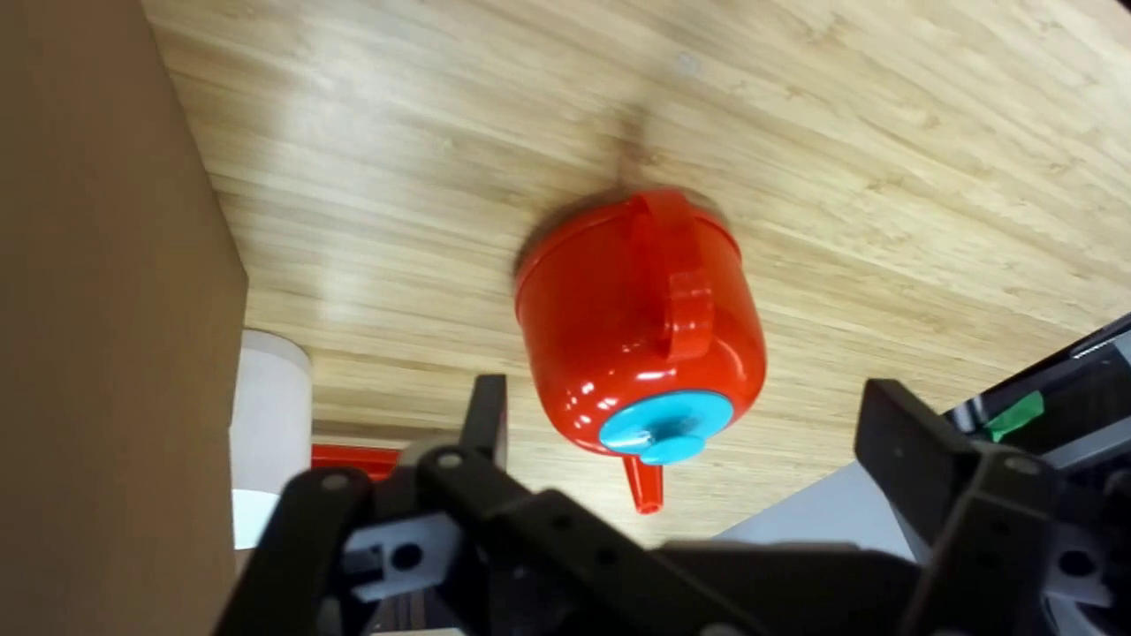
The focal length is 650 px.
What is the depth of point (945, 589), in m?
0.077
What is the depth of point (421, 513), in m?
0.111
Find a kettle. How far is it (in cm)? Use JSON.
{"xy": [641, 319], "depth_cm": 24.7}
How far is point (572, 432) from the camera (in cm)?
27.7
